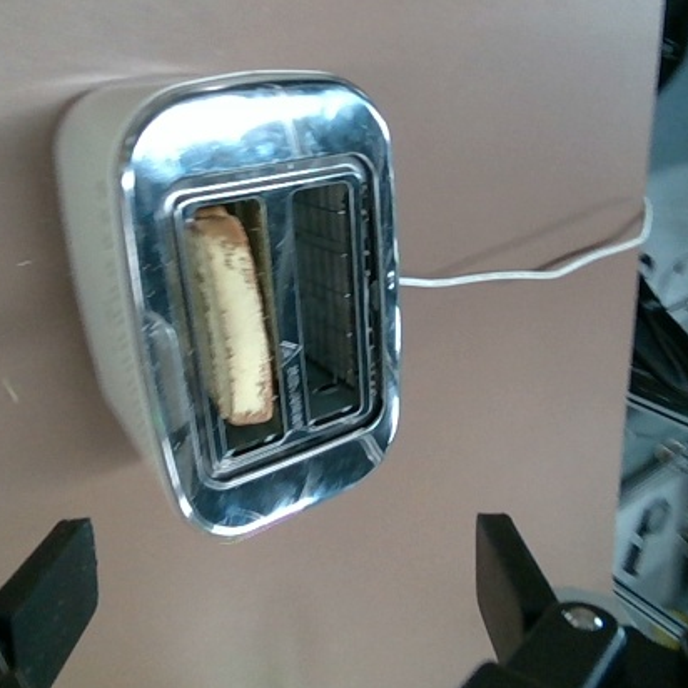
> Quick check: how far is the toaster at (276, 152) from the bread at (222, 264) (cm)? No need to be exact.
6
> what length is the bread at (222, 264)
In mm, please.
106
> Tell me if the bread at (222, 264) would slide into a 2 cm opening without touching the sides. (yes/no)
no
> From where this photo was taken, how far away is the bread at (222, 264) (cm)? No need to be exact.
30
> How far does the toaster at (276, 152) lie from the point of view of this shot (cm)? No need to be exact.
31
